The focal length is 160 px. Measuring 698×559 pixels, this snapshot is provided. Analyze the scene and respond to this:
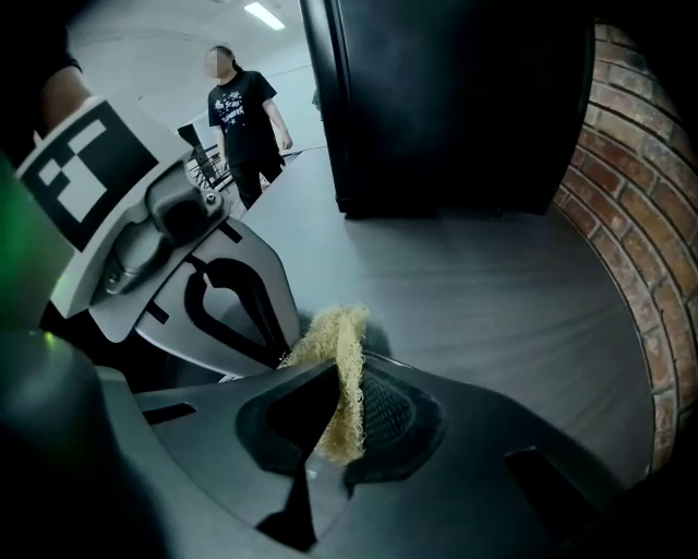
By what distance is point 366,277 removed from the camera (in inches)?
7.27

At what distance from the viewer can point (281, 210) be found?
317 mm

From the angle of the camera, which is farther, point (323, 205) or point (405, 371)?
point (323, 205)

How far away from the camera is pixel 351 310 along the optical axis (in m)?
0.127

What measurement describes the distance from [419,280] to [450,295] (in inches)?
1.48

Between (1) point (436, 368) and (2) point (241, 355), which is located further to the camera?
(1) point (436, 368)

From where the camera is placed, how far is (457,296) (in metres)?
0.154

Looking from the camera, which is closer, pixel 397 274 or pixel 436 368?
pixel 436 368

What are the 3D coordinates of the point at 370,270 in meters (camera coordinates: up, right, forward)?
(0.007, 0.026, 0.191)

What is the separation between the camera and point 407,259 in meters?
0.193

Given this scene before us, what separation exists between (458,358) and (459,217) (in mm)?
222

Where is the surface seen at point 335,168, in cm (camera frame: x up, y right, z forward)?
(14.2, -1.6, 19.5)

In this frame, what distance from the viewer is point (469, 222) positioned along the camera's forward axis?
0.737 feet

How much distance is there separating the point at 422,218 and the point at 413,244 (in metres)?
0.065

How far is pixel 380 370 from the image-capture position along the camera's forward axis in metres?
0.080

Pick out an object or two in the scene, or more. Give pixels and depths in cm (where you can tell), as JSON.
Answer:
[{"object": "scrubber", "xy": [326, 337], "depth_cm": 11.8}, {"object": "black shirt", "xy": [244, 120]}]

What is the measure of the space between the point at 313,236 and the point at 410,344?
19.7cm

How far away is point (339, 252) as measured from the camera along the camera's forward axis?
0.215 metres
